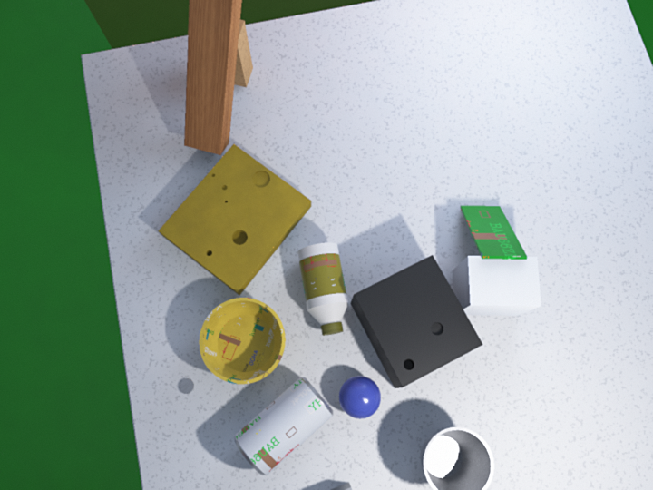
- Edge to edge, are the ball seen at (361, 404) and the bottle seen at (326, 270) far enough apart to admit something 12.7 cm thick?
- No
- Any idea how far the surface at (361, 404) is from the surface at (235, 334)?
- 20.5 cm
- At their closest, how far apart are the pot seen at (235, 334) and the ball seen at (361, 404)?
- 9.0 cm
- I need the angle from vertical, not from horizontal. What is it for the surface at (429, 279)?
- 90 deg
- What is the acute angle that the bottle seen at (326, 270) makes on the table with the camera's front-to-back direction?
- 15 deg
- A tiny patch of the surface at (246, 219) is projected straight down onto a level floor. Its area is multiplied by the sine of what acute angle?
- 90 deg
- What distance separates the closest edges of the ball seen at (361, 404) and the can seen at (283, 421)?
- 1.2 cm
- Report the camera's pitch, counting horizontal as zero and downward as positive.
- 76 deg
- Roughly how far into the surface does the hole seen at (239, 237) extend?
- 1.2 cm
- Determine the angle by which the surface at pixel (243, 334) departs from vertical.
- 90 deg
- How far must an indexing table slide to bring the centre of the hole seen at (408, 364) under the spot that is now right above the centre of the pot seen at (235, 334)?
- 22.1 cm
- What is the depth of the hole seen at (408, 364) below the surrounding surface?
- 1.9 cm
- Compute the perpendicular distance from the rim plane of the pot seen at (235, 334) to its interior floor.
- 4.5 cm
